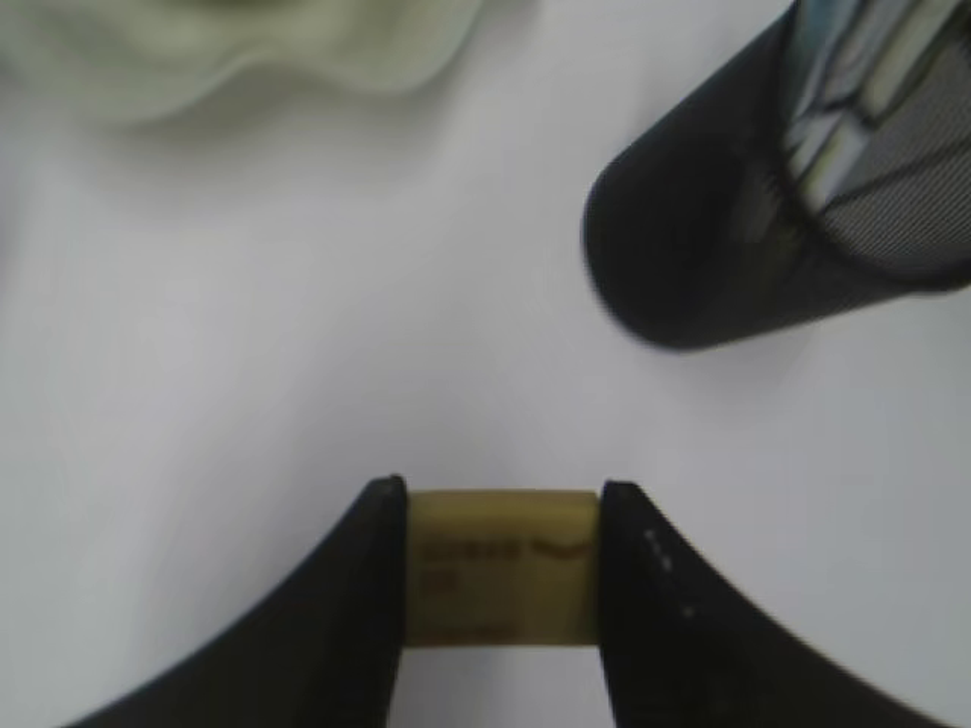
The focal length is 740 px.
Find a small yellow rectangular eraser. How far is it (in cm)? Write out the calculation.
Pixel: (501, 560)
Edges: (407, 567), (595, 567)
Apparent span = 595 - 407 = 188 px
Physical span ≈ 2.5 cm
Distance from the camera = focal length * physical span / apparent span = 740 * 2.5 / 188 = 9.8 cm
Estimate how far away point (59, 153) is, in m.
0.20
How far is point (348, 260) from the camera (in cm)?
21.9
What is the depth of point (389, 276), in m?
0.22
